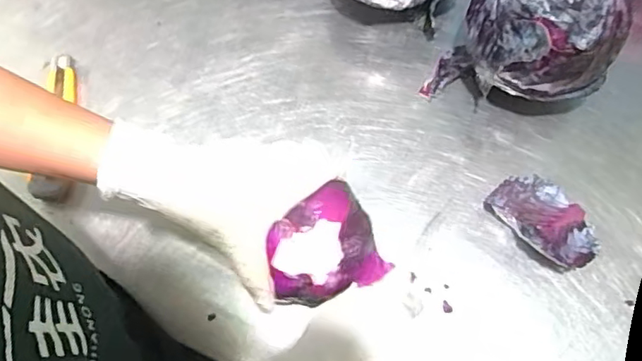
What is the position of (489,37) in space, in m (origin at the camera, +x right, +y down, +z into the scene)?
(0.148, -0.127, 0.495)

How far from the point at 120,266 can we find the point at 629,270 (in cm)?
46.1

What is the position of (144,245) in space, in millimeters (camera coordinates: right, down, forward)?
(-163, 60, 518)

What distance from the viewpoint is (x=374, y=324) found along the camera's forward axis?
484mm

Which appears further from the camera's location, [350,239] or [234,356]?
[234,356]

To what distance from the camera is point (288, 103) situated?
0.578 metres

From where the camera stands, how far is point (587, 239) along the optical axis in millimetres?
506

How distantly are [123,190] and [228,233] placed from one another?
7.5 centimetres

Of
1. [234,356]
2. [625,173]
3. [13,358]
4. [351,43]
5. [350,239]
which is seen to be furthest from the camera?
[351,43]

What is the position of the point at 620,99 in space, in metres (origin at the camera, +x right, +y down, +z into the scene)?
(0.308, -0.084, 0.578)

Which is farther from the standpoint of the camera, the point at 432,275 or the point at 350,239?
the point at 432,275

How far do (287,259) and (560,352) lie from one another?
10.10 inches

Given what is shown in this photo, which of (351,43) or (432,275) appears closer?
(432,275)

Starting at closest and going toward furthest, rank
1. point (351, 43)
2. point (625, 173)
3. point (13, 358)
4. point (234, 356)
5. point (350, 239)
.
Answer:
point (13, 358)
point (350, 239)
point (234, 356)
point (625, 173)
point (351, 43)

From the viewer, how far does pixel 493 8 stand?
48.9 cm

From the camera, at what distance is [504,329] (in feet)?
1.603

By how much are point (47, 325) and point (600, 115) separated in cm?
52.9

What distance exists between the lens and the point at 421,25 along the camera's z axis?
0.612 metres

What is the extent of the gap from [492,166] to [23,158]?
402 millimetres

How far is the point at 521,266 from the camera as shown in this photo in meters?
0.508

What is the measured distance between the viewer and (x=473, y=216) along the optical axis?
0.528 metres

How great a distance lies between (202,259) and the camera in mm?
515

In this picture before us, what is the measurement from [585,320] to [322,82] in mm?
336
